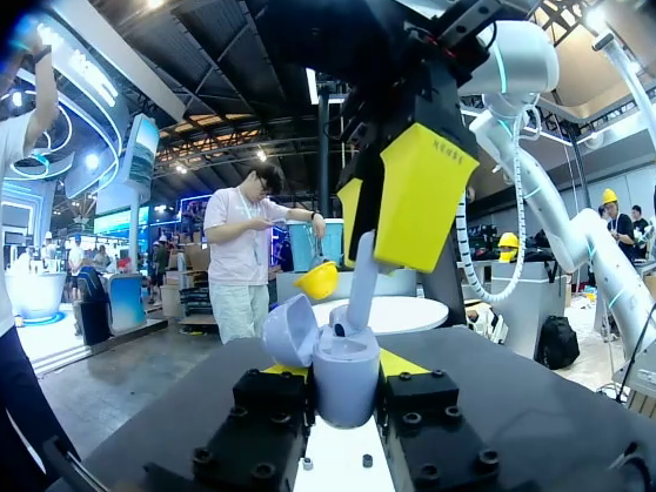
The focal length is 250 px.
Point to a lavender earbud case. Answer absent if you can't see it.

<347, 379>

